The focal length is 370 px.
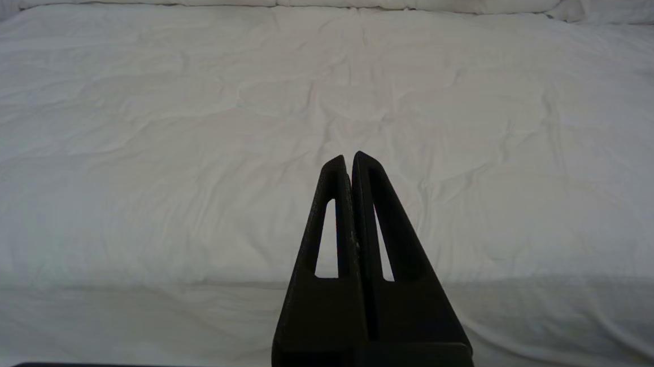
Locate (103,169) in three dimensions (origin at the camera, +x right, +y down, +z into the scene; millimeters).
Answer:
(-317, -19, 503)

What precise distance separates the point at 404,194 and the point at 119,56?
68.9cm

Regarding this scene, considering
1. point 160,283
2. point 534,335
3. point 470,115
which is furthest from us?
point 470,115

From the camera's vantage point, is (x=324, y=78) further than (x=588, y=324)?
Yes

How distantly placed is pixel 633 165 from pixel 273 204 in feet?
1.927

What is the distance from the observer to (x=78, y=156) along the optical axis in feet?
1.706

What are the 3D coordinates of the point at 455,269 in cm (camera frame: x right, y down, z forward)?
(15.6, 10.6, 45.2)

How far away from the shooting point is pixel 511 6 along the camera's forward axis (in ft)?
3.844

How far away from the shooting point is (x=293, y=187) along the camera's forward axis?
50.6cm

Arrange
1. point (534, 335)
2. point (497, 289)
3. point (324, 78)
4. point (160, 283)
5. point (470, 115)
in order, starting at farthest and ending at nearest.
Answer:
point (324, 78) → point (470, 115) → point (534, 335) → point (497, 289) → point (160, 283)

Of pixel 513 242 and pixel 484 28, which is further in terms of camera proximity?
pixel 484 28

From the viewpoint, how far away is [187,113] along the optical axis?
0.628m

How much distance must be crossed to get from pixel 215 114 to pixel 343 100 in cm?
24.0

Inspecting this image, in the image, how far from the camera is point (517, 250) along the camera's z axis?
47.0 cm

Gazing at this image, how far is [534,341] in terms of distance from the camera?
501 millimetres

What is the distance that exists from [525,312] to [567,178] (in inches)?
8.99

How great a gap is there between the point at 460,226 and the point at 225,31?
78.0 centimetres

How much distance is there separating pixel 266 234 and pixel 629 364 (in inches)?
21.74

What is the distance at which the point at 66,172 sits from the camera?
0.493m

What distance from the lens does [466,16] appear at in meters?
1.151

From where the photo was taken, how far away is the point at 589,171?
0.582 meters

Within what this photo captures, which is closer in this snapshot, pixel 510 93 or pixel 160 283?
pixel 160 283

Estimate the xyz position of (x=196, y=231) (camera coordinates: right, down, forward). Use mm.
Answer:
(-162, 60, 447)
